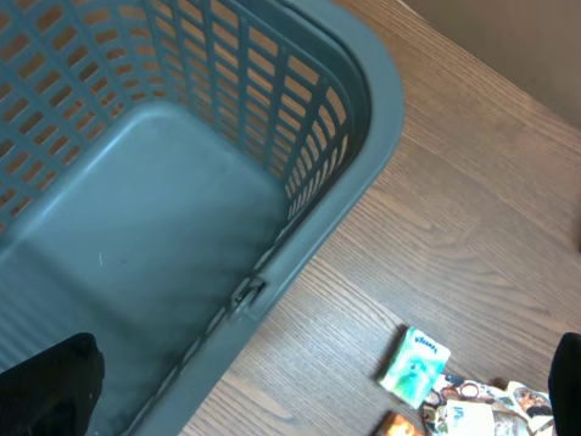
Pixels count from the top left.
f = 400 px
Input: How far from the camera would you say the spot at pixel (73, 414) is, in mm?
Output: Approximately 83 millimeters.
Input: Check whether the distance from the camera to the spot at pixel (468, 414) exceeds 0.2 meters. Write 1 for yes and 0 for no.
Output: 1
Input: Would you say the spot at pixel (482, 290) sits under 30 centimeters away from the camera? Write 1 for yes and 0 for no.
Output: 0
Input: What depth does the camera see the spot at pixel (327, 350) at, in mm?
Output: Approximately 460 millimeters.
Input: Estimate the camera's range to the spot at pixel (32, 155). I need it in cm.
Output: Approximately 38.9 centimeters.
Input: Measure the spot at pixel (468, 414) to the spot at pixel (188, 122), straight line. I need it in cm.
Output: Approximately 46.3 centimeters.
